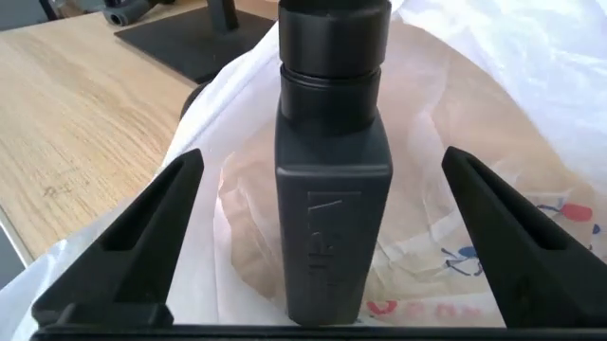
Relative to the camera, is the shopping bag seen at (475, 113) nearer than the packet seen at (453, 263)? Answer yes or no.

No

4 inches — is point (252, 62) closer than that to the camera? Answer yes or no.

No

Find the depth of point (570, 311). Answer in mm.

Approximately 63 millimeters

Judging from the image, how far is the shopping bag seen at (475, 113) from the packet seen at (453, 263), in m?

Approximately 0.120 meters

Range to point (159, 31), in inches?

Approximately 18.1 inches

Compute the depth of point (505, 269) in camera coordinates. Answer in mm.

Approximately 83 millimeters

